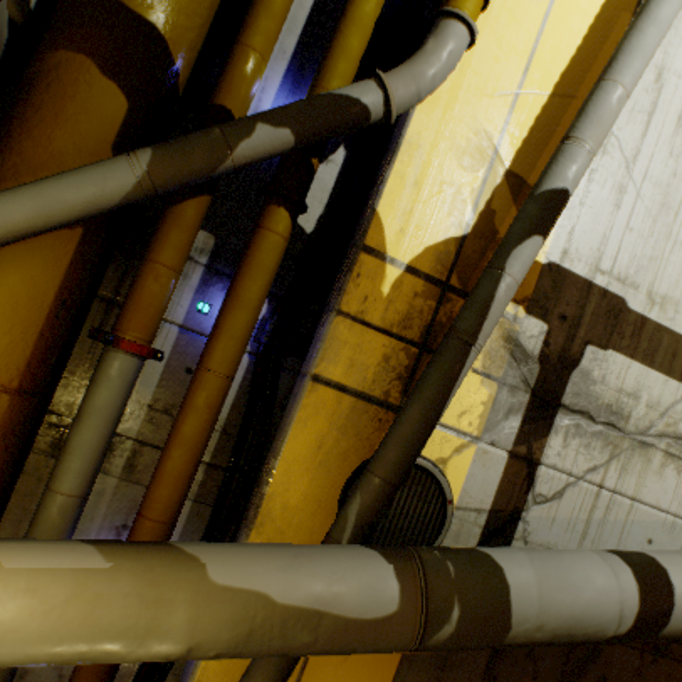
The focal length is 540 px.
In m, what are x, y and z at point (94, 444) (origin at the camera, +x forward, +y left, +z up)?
(3.36, 1.48, -0.64)

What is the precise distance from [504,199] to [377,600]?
2.89 metres

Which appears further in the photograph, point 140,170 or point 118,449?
point 118,449

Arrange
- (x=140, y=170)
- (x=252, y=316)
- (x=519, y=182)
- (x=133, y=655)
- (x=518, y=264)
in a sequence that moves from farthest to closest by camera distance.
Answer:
(x=519, y=182), (x=252, y=316), (x=518, y=264), (x=140, y=170), (x=133, y=655)

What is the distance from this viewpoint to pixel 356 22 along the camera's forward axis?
149 inches

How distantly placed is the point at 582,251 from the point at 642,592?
2454mm

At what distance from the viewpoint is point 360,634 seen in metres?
2.35

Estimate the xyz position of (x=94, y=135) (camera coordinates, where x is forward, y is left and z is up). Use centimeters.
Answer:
(317, 133, 111)

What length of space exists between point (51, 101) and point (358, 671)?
3.94m

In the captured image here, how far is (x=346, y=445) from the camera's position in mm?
3609

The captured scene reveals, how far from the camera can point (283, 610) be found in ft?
7.49

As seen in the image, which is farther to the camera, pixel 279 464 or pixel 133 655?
pixel 279 464

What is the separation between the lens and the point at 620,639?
8.74 ft

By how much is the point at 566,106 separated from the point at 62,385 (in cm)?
410

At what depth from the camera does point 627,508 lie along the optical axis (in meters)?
4.03

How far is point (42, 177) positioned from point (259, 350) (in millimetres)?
1584

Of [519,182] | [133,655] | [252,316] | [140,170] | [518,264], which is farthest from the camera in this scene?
[519,182]

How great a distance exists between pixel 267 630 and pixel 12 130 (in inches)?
114

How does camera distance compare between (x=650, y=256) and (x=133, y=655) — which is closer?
(x=133, y=655)

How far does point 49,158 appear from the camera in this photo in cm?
309

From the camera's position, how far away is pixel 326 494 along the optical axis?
11.7 feet

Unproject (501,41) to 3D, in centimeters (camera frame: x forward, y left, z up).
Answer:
(396, -117, 214)

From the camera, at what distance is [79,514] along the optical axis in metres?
3.39
